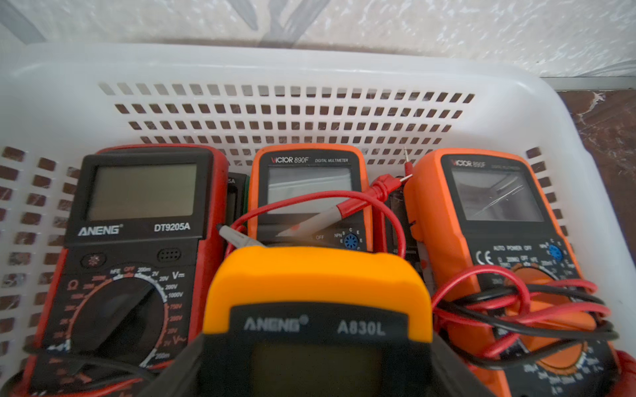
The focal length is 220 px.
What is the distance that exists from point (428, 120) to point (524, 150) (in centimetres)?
6.9

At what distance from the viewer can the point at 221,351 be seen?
60mm

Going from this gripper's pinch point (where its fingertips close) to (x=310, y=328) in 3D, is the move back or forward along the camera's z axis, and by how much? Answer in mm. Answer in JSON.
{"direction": "back", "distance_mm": 36}

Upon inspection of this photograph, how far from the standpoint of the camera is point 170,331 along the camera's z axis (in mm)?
116

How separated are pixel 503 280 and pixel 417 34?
0.811 ft

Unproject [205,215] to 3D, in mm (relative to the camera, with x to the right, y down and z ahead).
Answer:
(-69, 11, 139)

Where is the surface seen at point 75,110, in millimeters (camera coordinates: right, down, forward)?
(-148, -50, 136)

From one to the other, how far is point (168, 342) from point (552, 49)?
19.07 inches

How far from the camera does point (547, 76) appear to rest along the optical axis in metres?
0.326

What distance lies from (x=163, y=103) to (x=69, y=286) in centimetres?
11.1

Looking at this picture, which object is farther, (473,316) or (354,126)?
(354,126)

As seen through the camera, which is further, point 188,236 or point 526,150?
point 526,150

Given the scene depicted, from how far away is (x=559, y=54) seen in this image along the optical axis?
29.5 cm

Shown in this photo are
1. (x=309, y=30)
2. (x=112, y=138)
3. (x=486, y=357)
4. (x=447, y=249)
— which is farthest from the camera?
(x=309, y=30)

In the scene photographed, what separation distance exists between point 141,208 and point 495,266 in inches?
7.74

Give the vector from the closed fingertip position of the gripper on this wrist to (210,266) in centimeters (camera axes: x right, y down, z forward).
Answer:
(-6.4, -1.1, 3.8)

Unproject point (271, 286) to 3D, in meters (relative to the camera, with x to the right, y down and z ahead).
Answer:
(-0.012, 0.023, 0.061)

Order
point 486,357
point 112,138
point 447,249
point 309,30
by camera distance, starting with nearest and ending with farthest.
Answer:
point 486,357 < point 447,249 < point 112,138 < point 309,30

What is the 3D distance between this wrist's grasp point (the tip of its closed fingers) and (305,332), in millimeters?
39

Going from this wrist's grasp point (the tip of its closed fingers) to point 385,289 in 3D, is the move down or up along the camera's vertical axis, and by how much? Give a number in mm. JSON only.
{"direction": "up", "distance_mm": 26}

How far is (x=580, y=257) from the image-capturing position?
0.442ft

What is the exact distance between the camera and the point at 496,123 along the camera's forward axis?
171 millimetres

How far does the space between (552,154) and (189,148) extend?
9.59 inches

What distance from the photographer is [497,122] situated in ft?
0.560

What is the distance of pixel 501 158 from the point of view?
148 millimetres

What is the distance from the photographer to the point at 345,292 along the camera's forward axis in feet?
0.203

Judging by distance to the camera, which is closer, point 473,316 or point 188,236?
point 473,316
